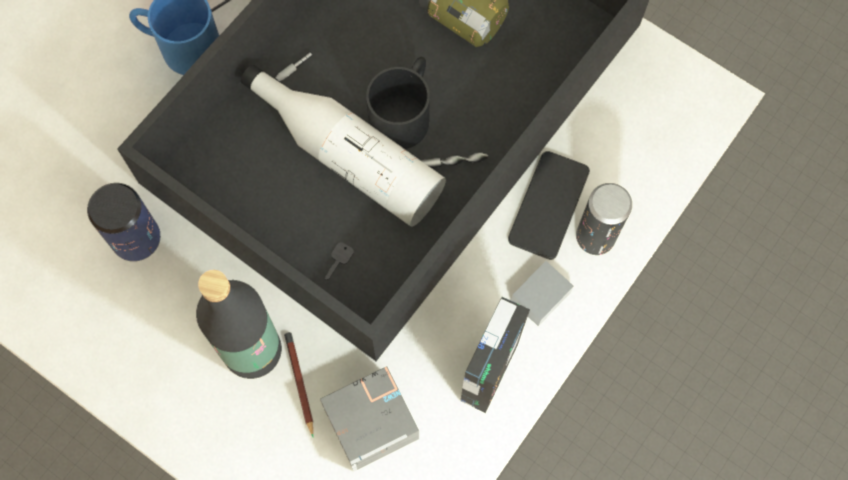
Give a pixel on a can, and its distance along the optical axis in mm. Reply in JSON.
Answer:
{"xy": [124, 221], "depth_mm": 1437}

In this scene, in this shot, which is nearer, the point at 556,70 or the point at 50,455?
the point at 556,70

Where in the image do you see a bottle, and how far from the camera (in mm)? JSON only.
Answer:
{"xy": [352, 148], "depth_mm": 1516}

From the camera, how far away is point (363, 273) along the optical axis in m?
1.542

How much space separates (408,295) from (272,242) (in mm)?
236

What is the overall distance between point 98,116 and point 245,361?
1.438ft

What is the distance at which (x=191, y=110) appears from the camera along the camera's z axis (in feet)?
5.090

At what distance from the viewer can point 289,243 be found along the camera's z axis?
1554 millimetres

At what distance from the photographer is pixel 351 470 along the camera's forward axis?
1466 millimetres

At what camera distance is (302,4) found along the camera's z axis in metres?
1.646

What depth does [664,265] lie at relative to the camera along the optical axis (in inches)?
87.65

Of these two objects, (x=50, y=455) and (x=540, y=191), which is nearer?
(x=540, y=191)

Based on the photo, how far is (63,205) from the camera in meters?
1.573

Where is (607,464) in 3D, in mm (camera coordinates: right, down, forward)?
(325, 398, 2110)

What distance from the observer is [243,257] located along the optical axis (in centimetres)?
151.6

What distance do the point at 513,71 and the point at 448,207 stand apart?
21.8 centimetres

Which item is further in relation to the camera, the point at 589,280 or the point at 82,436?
the point at 82,436

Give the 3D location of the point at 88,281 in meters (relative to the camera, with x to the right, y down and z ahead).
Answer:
(-0.434, 0.054, 1.540)

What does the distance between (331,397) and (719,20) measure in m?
1.347
